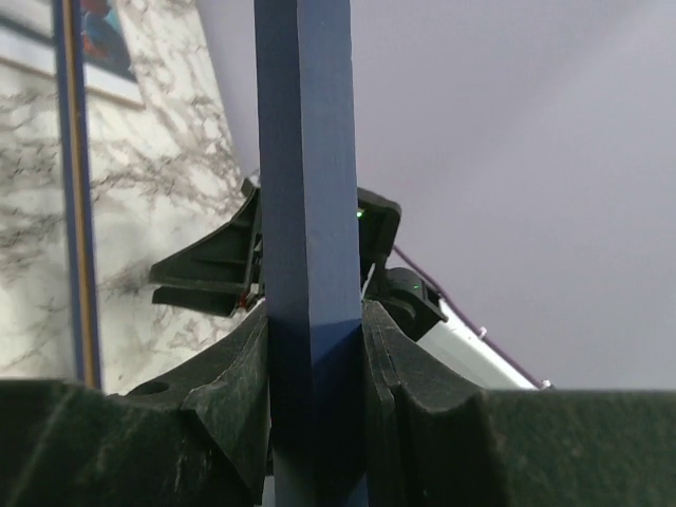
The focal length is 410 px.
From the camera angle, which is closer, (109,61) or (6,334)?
(6,334)

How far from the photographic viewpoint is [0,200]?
0.343 metres

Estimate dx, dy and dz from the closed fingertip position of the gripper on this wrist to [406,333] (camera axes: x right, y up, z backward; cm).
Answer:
(7.4, -5.8, -27.7)

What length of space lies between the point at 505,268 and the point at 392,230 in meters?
0.420

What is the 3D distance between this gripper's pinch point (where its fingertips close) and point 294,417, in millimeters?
47

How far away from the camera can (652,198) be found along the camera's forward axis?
670 mm

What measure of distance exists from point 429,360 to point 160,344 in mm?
464

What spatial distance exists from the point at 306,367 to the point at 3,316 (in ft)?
1.100

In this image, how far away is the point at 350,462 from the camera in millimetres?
108

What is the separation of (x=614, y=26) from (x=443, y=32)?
0.864ft

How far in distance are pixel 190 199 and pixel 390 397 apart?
1.996 ft

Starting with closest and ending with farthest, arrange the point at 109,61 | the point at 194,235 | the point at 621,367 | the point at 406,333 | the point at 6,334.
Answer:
the point at 6,334 < the point at 406,333 < the point at 109,61 < the point at 194,235 < the point at 621,367

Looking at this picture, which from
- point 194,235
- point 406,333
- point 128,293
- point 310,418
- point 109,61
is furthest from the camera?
point 194,235

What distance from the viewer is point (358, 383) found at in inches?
4.42

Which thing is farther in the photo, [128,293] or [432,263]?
[432,263]

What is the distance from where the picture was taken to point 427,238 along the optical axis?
0.774m

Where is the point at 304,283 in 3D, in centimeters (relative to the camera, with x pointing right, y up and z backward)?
(-0.9, -0.7, -10.8)

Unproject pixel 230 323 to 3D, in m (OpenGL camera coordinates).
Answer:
(-0.172, -0.102, -0.645)

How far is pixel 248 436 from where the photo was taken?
0.270ft

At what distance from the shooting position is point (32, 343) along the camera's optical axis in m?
0.340

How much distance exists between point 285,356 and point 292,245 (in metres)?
0.030

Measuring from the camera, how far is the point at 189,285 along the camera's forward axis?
351 millimetres

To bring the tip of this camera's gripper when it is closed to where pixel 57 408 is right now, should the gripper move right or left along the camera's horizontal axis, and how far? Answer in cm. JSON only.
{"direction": "left", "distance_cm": 1.6}

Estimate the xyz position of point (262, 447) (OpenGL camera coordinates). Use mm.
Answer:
(-19, -45, -98)

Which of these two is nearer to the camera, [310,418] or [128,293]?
[310,418]

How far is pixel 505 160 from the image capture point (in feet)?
2.377

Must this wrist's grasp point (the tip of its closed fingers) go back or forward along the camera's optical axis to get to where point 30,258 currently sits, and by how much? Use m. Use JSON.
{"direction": "forward", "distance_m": 0.206}
